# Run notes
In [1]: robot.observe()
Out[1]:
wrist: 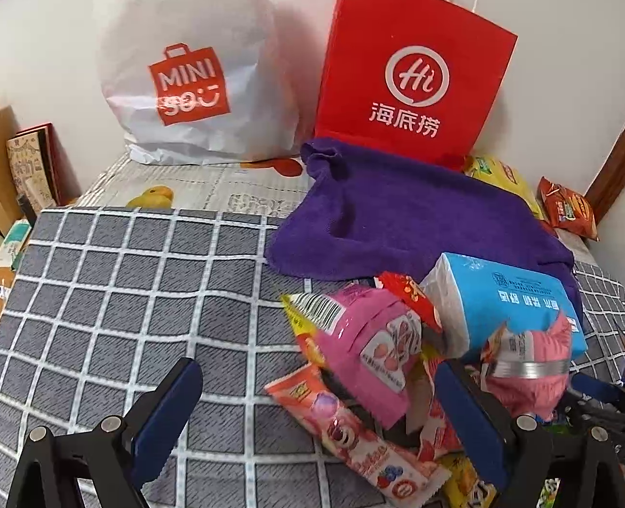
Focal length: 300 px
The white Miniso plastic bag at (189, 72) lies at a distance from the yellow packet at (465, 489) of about forty-four centimetres.
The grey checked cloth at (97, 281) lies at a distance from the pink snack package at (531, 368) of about thirty-two centimetres.
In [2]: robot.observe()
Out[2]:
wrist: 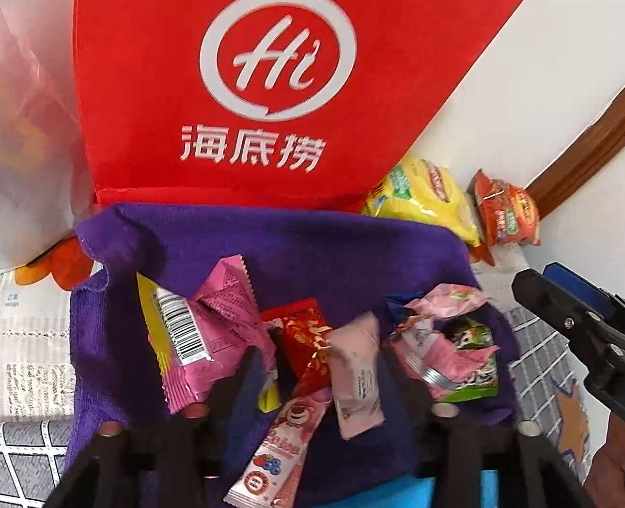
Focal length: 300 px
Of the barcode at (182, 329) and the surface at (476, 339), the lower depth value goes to the barcode at (182, 329).
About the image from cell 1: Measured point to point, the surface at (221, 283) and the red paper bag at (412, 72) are thirty-three centimetres apart.
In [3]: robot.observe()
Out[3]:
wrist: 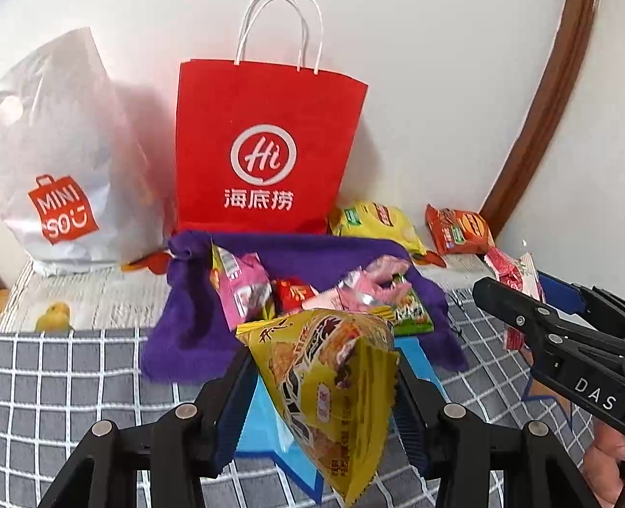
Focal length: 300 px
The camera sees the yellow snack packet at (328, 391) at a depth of eight centimetres.
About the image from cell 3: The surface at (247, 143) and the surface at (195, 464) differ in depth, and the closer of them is the surface at (195, 464).
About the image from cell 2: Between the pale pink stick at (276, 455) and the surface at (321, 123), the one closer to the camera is the pale pink stick at (276, 455).
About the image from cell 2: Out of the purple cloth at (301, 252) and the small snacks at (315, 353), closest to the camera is the small snacks.
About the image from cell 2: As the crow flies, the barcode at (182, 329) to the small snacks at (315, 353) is nine centimetres.
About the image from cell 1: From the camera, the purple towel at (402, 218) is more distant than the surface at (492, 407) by twenty-seven centimetres.
